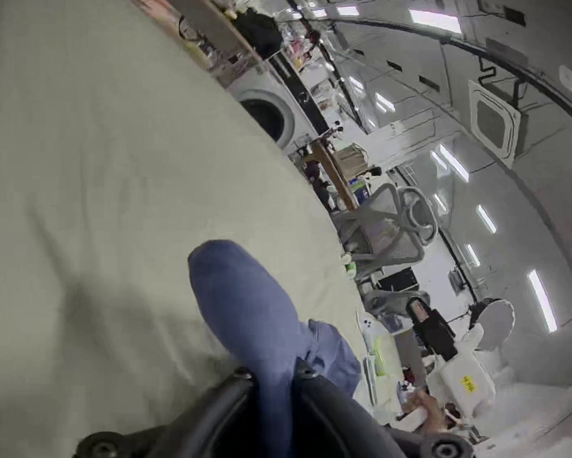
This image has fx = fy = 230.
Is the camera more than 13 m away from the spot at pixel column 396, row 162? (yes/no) No.
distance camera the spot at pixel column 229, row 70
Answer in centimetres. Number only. 104.2
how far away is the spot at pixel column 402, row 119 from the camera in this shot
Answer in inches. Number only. 244.7
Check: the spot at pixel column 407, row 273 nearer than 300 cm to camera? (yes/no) No.
